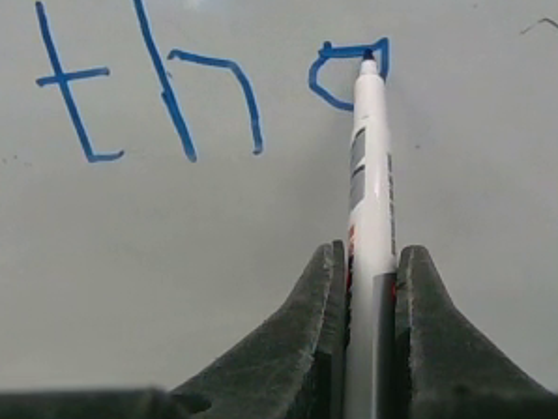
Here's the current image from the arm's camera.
- So is the point at [369, 232] further from the camera than 9 in, would you say? True or false?
- False
- So is the point at [450, 53] further from the camera than 4.4 in, would you say? True or false?
- True
- So is the point at [545, 272] further from the camera than 22 in, would you say? True or false?
- False
- So is the point at [79, 178] further from the camera than 20 in, would you say? True or false?
- False
- So is the point at [521, 68] further from the camera than 20 in, would you say? True or false?
- False
- So is the point at [236, 70] further from the camera than 10 in, would you say? True or false?
- False
- Tell me the distance from the camera to the point at [263, 287]. Answer in inches.
- 9.4 in
